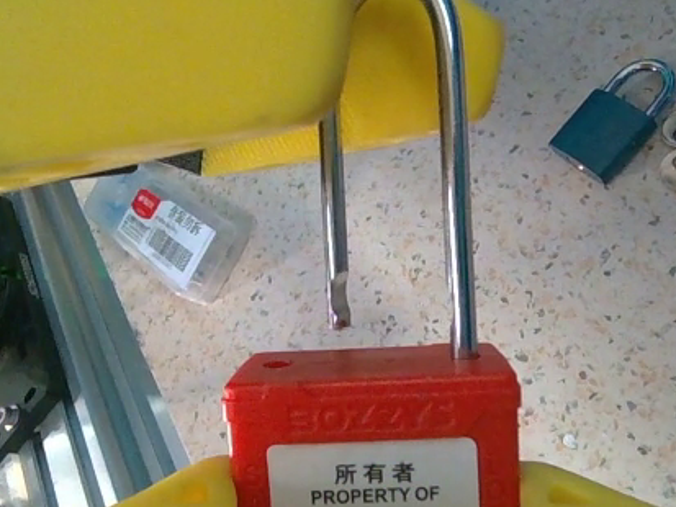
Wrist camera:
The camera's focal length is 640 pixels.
Input: More than 40 centimeters between the camera and the small teal padlock at (611, 125)?
Output: no
Input: I need the actual distance from the small teal padlock at (611, 125) to the red padlock at (374, 411), not the on-screen one. Use a full sentence.
Output: A string stretched from the small teal padlock at (611, 125) to the red padlock at (374, 411) would measure 15.8 centimeters.
Input: Depth reading at the surface at (622, 483)? Use a full sentence.
Output: Looking through the camera, the surface at (622, 483) is about 17.2 centimeters away.
Input: For the log: distance between the surface at (336, 221) and the surface at (123, 216)? Use a full sentence.
Output: Between the surface at (336, 221) and the surface at (123, 216), the distance is 27.7 centimeters.
